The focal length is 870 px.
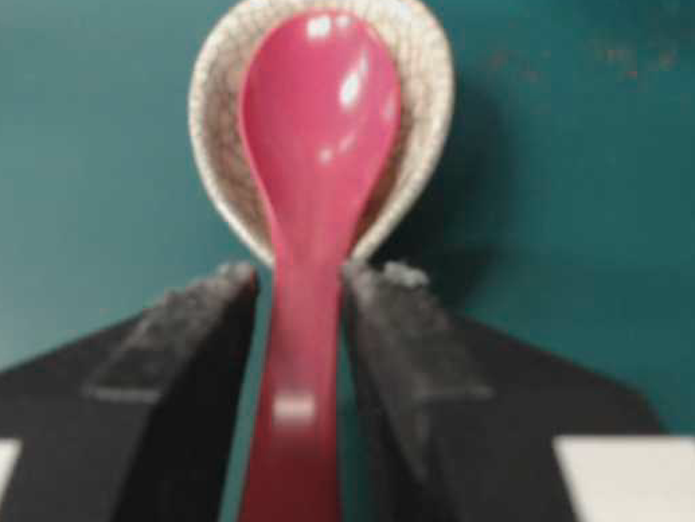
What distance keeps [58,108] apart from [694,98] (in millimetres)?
174

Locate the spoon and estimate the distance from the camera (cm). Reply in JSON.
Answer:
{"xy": [319, 123], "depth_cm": 20.7}

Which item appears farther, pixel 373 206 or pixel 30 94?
pixel 30 94

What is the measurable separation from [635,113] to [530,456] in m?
0.167

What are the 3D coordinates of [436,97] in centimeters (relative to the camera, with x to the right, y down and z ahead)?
(2.0, -3.7, 20.1)

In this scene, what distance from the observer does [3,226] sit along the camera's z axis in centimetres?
22.8

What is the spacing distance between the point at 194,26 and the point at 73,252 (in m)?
0.083

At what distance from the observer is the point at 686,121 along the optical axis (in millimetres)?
225

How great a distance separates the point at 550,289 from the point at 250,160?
0.075 meters

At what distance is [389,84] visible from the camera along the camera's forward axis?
8.08 inches

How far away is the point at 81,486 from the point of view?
0.246 feet

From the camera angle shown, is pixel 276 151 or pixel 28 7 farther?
pixel 28 7

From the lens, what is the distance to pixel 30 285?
0.217 meters

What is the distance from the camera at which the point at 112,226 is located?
0.225 m

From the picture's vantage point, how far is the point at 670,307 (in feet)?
0.652

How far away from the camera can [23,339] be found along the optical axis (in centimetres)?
20.9

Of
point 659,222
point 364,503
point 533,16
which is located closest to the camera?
point 364,503

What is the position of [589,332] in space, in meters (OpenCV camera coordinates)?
(0.054, 0.016, 0.197)
